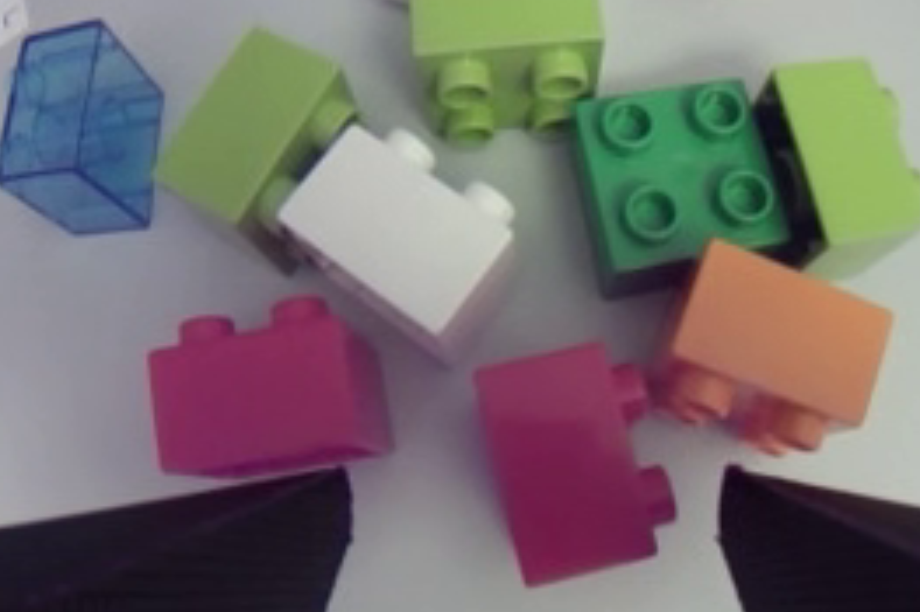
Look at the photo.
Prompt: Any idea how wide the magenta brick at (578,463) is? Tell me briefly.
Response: About 0.8 inches across.

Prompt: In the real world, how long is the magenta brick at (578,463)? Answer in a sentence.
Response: It's about 1.2 inches long.

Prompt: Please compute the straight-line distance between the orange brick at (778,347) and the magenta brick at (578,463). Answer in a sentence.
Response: My estimate is 1.3 inches.

